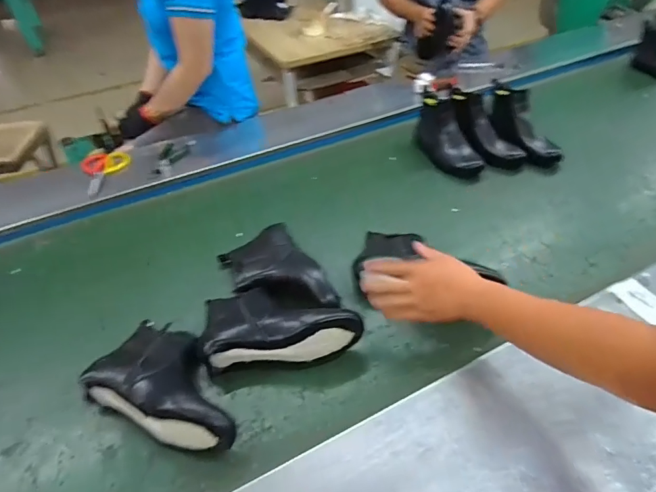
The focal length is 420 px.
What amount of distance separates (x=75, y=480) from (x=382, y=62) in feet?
6.669

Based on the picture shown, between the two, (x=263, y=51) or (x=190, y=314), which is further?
(x=263, y=51)

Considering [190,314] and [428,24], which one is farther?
[428,24]

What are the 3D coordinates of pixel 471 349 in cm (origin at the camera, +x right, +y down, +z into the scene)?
(22.4, 16.1, 64.9)

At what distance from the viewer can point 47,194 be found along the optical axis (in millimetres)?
1262

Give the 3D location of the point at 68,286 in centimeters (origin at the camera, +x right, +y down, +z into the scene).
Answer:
(-55.8, 8.7, 89.5)

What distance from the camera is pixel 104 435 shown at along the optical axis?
607 mm

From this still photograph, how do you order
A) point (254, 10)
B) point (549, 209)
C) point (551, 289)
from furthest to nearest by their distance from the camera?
point (254, 10)
point (549, 209)
point (551, 289)

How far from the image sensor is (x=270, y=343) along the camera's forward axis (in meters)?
0.637

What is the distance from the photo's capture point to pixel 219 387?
65.6 cm

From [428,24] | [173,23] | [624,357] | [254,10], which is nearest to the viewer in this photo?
[624,357]

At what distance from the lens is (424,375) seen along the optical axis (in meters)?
0.630

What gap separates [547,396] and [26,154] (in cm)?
182.9

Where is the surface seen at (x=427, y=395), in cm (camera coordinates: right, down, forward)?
(13.9, 20.8, 58.0)

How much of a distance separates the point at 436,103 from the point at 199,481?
3.164 feet

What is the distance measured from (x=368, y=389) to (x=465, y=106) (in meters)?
0.805

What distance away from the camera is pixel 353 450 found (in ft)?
1.732

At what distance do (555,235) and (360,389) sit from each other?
0.512m

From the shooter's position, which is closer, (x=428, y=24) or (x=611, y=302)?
(x=611, y=302)

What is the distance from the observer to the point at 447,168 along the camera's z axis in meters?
1.075

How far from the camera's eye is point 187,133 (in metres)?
1.282

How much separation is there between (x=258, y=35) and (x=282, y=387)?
1.701m

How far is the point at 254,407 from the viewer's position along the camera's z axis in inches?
24.57
